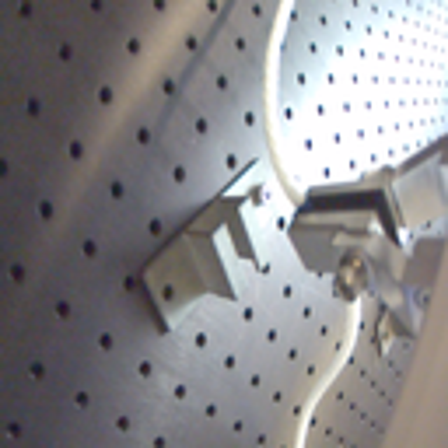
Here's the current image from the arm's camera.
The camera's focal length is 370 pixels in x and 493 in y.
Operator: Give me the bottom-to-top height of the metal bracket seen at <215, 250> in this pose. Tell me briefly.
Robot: I'd say 2.9 cm.
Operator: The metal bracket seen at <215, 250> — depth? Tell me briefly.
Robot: The metal bracket seen at <215, 250> sits about 17.0 cm away.
